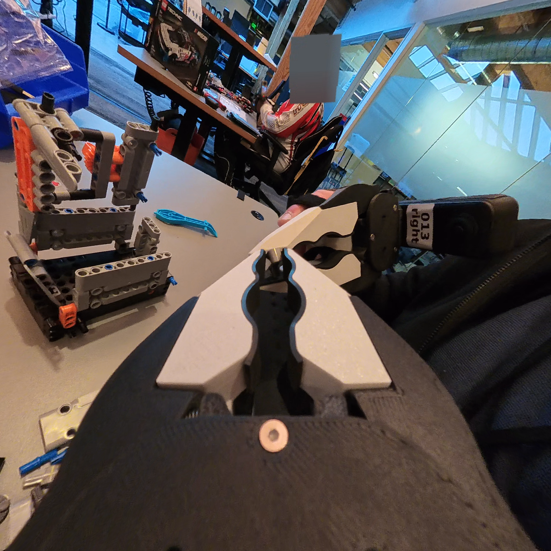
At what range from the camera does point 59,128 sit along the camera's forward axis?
12.4 centimetres

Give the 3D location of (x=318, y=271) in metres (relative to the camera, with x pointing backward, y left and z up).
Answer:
(-0.110, -0.020, 0.002)

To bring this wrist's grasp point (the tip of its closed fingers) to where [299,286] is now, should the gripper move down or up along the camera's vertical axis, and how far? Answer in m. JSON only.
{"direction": "down", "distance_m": 0.020}

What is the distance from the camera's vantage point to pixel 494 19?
2720mm

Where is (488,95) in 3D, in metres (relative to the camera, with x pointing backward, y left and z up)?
(-2.343, -2.154, 1.819)

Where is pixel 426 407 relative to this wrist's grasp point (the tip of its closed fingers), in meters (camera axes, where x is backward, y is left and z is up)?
(0.094, -0.038, -0.048)

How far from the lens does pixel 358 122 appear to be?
3.544 metres

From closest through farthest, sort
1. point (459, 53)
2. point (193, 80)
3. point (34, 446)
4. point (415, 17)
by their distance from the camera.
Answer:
point (34, 446), point (193, 80), point (459, 53), point (415, 17)

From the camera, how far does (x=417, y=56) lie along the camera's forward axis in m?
2.968

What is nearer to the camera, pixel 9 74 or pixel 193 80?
pixel 9 74

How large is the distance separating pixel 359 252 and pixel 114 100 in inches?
120.83

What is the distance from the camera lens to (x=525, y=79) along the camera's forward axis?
7.760 feet

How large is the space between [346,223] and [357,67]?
5.903 m

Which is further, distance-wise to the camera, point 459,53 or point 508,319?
point 459,53

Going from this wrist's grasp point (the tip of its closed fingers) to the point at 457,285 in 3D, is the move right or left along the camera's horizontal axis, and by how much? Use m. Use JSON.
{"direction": "right", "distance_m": 0.252}

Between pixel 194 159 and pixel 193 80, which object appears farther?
pixel 194 159

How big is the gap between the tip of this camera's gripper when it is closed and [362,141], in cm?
397.5

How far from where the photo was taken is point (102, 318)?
21.2 centimetres

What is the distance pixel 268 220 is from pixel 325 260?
38.7 centimetres

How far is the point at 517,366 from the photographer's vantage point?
22.7 cm

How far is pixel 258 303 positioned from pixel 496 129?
10.776 feet

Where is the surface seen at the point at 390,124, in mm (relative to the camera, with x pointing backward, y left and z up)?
(-2932, -1458, 1920)

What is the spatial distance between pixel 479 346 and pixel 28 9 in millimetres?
712

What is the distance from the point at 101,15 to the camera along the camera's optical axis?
3958mm

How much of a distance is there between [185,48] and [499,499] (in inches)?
70.60

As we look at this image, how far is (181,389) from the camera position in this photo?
0.062m

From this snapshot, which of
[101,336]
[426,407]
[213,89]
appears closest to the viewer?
[426,407]
